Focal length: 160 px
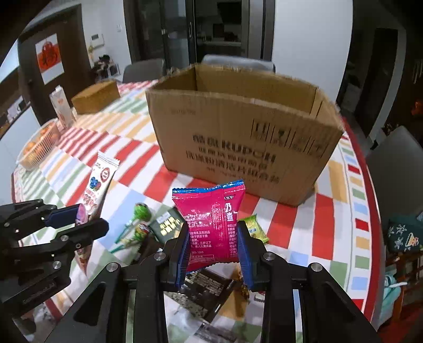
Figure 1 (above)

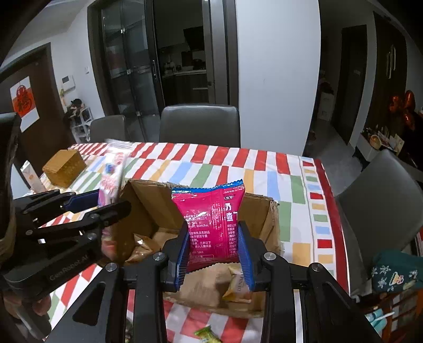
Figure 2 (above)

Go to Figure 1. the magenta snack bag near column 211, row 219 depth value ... 11 cm
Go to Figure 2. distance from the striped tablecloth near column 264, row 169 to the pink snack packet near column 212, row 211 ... 40 cm
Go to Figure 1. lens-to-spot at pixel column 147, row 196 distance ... 25 cm
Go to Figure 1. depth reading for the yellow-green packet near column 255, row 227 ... 20 cm
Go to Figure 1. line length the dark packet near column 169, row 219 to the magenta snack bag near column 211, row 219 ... 12 cm
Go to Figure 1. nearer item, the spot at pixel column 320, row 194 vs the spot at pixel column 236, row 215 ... the spot at pixel column 236, row 215
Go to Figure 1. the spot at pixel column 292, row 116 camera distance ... 13 cm
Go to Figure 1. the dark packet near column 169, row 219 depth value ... 21 cm
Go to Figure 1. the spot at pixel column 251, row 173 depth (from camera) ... 21 cm
